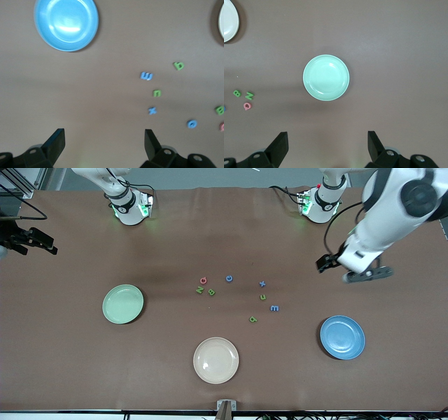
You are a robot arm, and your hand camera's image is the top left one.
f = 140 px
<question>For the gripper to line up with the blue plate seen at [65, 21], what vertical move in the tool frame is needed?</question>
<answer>up 246 mm</answer>
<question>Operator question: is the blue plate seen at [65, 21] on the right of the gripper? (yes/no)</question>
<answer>no</answer>
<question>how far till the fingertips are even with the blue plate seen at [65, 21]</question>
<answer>301 mm</answer>
